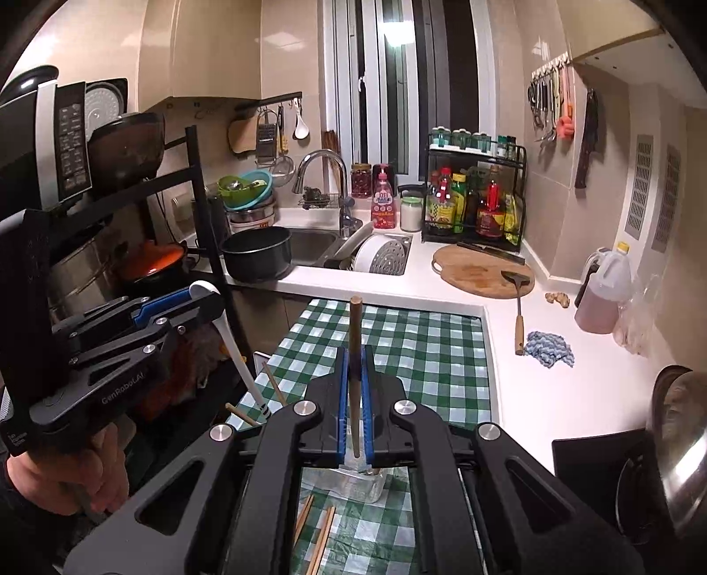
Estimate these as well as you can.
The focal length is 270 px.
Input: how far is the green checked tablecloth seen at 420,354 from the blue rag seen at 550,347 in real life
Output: 30.1 centimeters.
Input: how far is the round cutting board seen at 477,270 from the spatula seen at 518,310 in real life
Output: 19.9 centimeters.
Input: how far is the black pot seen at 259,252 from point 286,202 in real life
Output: 68.7 centimeters.
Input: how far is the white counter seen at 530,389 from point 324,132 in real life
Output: 124.5 centimeters.
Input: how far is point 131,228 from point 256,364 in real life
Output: 74.4 centimeters.
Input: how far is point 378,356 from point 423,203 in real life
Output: 72.0 centimeters.
